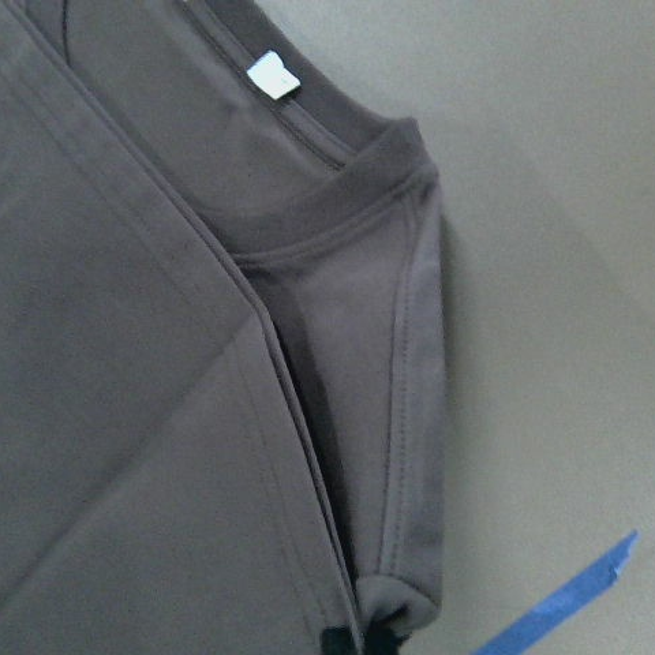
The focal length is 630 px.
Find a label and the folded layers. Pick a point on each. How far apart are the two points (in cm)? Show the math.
Label: at (270, 74), depth ≈ 24.2 cm
Folded layers: at (71, 343), depth ≈ 27.0 cm
Offset across the image ≈ 13.5 cm
Depth offset = 27.0 − 24.2 = 2.8 cm
Distance = √(offset across the image² + depth offset²) = √(13.5² + 2.8²) = 13.8 cm
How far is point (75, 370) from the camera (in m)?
0.268
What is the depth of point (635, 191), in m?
0.231
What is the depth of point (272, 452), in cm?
21.4
